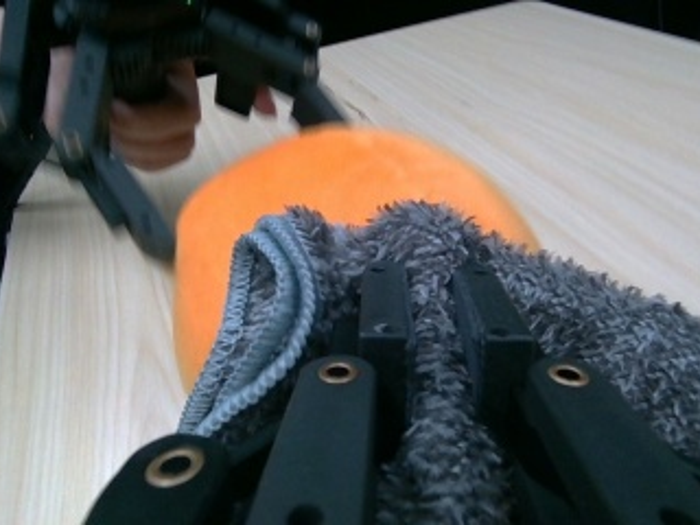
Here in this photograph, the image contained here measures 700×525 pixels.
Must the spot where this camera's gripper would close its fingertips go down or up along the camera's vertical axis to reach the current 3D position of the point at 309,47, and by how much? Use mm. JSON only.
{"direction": "up", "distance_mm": 105}

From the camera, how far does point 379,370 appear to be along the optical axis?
7.1 cm

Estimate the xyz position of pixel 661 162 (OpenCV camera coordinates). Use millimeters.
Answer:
(201, -64, 294)

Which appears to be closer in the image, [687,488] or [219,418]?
[687,488]

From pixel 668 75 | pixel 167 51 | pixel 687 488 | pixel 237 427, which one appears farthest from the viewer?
pixel 668 75

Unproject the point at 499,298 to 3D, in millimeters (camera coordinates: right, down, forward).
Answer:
(26, 6, 81)

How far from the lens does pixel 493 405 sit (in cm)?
7.1

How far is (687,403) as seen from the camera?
0.262ft

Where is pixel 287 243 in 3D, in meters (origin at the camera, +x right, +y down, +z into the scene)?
(-0.012, -0.004, 0.093)

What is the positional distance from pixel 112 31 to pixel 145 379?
14.4 centimetres

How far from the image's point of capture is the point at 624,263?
0.754ft

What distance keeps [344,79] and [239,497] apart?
0.453 m

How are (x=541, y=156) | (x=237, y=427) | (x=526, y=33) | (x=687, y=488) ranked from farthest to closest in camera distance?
(x=526, y=33) → (x=541, y=156) → (x=237, y=427) → (x=687, y=488)

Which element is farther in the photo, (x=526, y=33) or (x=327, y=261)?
(x=526, y=33)

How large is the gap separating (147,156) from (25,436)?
138 mm

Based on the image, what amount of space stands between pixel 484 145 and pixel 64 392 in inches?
11.40

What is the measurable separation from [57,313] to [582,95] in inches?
15.79

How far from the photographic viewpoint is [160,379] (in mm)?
213

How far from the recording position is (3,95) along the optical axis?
185 millimetres

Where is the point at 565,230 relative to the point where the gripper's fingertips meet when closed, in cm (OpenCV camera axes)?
(10.3, -2.4, 14.3)

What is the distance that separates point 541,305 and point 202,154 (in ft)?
1.095

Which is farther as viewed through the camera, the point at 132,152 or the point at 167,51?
the point at 132,152

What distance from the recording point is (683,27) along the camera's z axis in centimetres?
124.1

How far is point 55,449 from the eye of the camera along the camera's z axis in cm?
19.4

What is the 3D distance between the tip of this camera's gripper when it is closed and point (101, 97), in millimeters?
143

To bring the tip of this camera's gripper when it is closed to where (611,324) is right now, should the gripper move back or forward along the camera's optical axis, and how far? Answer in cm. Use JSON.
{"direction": "back", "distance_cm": 2.1}

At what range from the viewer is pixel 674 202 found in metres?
0.262
